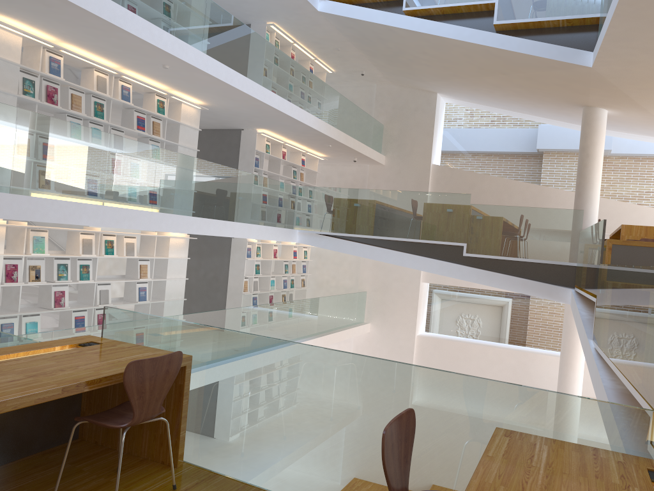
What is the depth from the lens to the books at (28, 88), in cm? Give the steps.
Edges: (23, 77), (34, 98)
Real size across the line of sight ≈ 26.4 cm
Size in pixels = √((34 - 23)² + (98 - 77)²) = 24 px
Focal length ≈ 570 px
Depth = focal length × real size / size in pixels = 570 × 26.4 / 24 = 627.0 cm
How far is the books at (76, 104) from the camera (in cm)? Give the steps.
Edges: (76, 94), (76, 111)
Real size across the line of sight ≈ 20.9 cm
Size in pixels = 111 - 94 = 17 px
Depth = focal length × real size / size in pixels = 570 × 20.9 / 17 = 700.8 cm
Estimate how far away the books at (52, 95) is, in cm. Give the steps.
Edges: (52, 85), (51, 104)
Real size across the line of sight ≈ 21.8 cm
Size in pixels = √((52 - 51)² + (104 - 85)²) = 19 px
Depth = focal length × real size / size in pixels = 570 × 21.8 / 19 = 654.0 cm
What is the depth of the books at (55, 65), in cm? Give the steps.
Edges: (55, 57), (54, 75)
Real size across the line of sight ≈ 21.2 cm
Size in pixels = √((55 - 54)² + (75 - 57)²) = 18 px
Depth = focal length × real size / size in pixels = 570 × 21.2 / 18 = 671.3 cm
